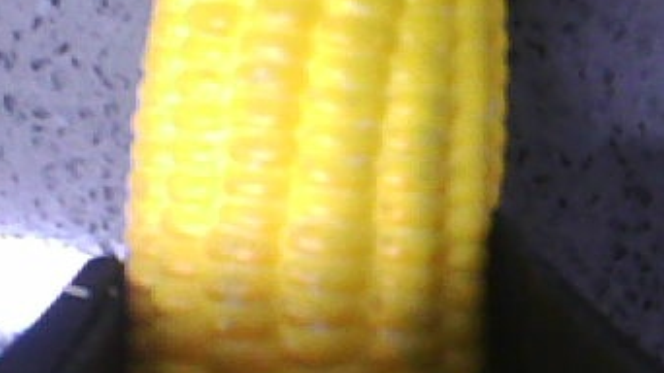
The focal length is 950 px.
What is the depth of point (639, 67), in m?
0.151
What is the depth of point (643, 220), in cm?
14.9
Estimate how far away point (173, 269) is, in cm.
10.3
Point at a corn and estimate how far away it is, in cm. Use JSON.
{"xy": [323, 113], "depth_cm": 10.2}
